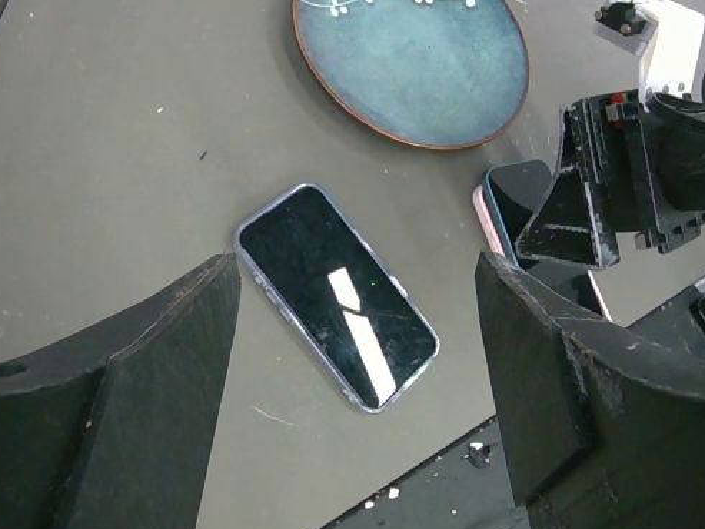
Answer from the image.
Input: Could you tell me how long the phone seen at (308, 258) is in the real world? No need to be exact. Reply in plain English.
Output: It's 15 cm long.
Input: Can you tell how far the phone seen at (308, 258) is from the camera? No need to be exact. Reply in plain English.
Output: It's roughly 37 cm from the lens.
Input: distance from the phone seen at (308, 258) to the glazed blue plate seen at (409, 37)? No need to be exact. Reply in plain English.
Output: It's about 22 cm.
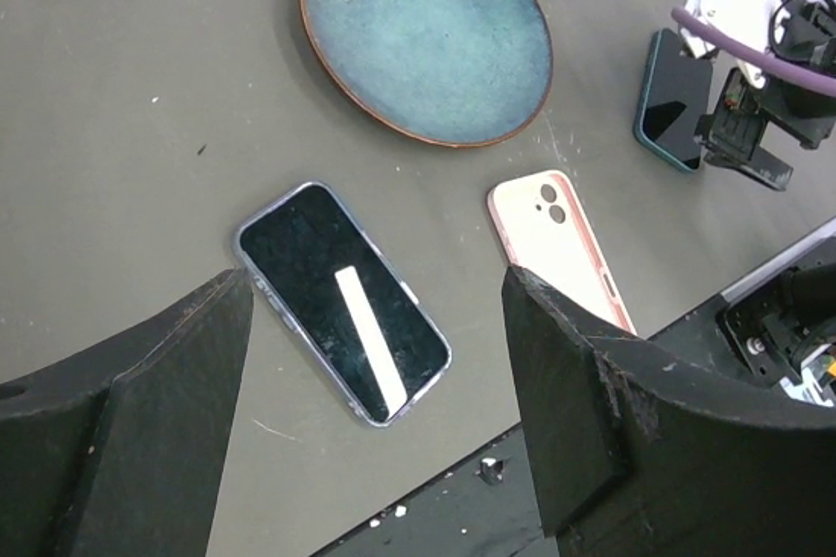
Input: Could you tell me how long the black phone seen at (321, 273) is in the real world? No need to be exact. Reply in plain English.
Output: It's 15 cm long.
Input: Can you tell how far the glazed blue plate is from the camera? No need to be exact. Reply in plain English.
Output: It's roughly 46 cm from the lens.
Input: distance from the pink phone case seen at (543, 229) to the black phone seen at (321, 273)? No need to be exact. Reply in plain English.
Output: It's about 18 cm.
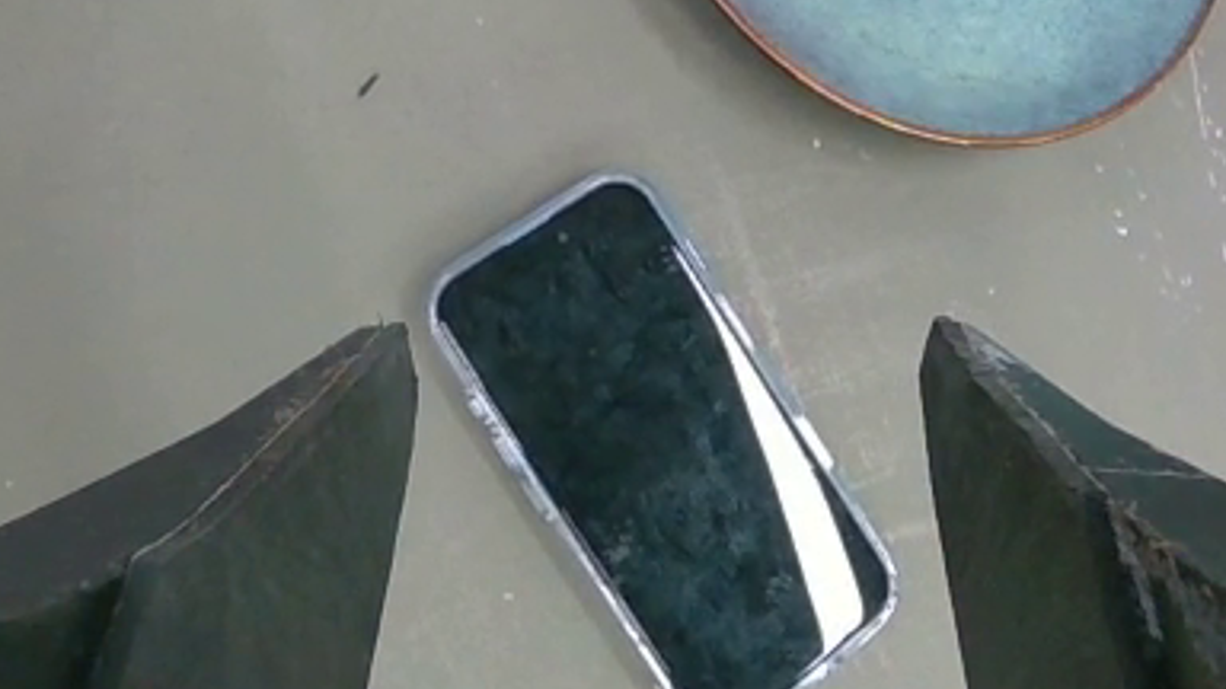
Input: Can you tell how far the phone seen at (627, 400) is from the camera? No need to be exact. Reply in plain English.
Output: It's roughly 35 cm from the lens.
